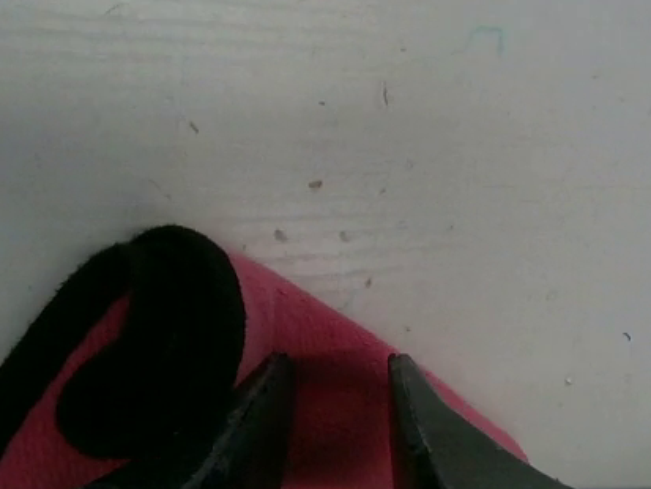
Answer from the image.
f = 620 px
In the real scene, the red towel near (308, 328) and the point at (442, 384) are separated by 5.7 centimetres, point to point.
From where the picture was taken, the red towel near (308, 328) is about 15.1 centimetres away.
The distance from the camera to the point at (478, 10) is 16.4 centimetres.
The range from the camera to the point at (572, 338) is 20.6 centimetres.
